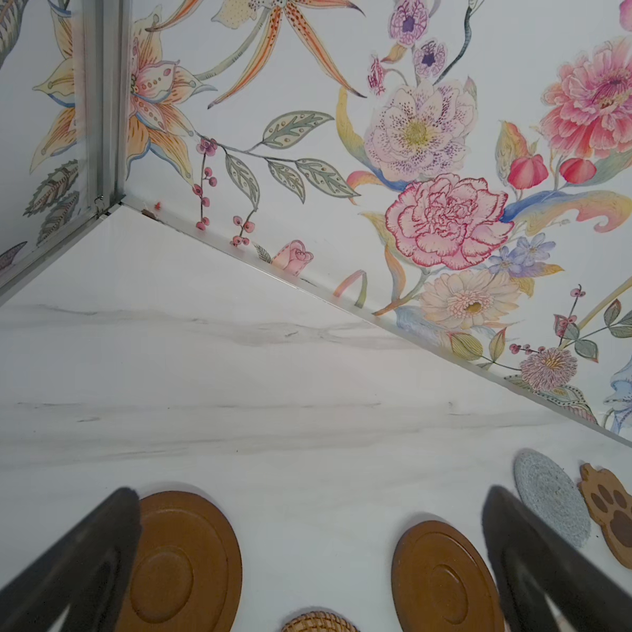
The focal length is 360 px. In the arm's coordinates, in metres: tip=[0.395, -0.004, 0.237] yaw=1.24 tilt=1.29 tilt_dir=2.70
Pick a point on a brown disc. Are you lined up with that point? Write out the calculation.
Brown disc: at (185, 586)
Where the gripper would land, going straight down: (181, 629)
Offset right in the image ≈ -0.003 m
Offset up in the image ≈ 0.021 m
Image right, in the arm's axes = (cos(yaw), sin(yaw)) = (cos(1.24), sin(1.24)) = (0.325, 0.946)
Image up, in the arm's axes = (-sin(yaw), cos(yaw)) = (-0.946, 0.325)
Move = offset right * image right + offset up * image up = -0.003 * (0.325, 0.946) + 0.021 * (-0.946, 0.325) = (-0.021, 0.004) m
Goal = tip + move = (0.395, -0.004) + (-0.021, 0.004) = (0.374, 0.000) m
Distance to move = sqrt((-0.021)^2 + 0.004^2) = 0.021 m
Lined up (within 0.02 m)? 0.021 >= 0.02, so no
